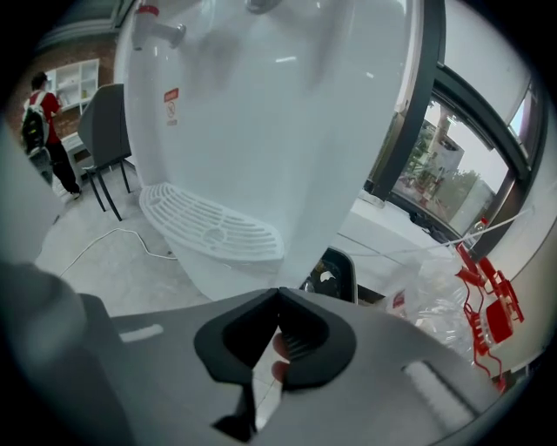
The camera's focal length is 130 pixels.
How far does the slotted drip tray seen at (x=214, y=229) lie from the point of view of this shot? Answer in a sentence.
Its depth is about 0.120 meters.
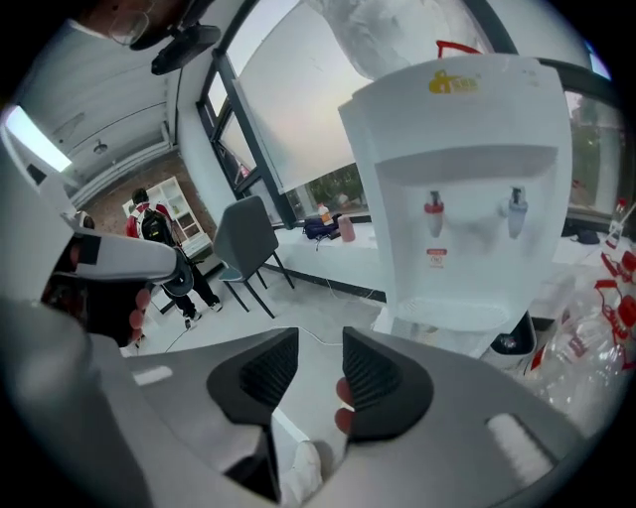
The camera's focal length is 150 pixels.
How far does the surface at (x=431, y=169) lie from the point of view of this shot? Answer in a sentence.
Its depth is about 0.146 meters.
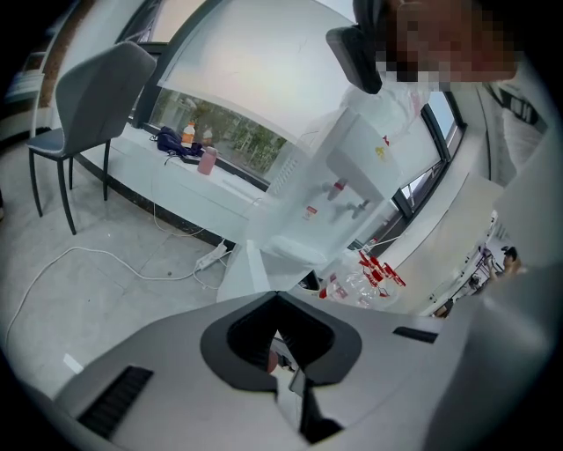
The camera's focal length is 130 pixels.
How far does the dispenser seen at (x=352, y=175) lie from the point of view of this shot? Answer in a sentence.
Its depth is about 0.312 meters.
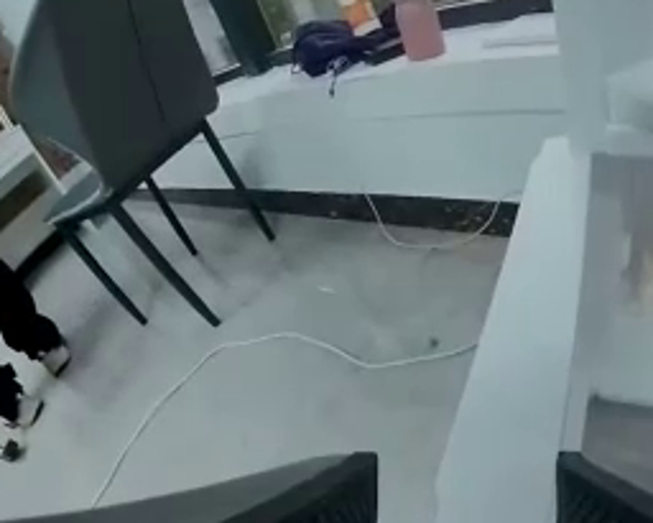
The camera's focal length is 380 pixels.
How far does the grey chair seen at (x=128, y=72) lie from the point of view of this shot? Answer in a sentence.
Its depth is about 0.703 meters.
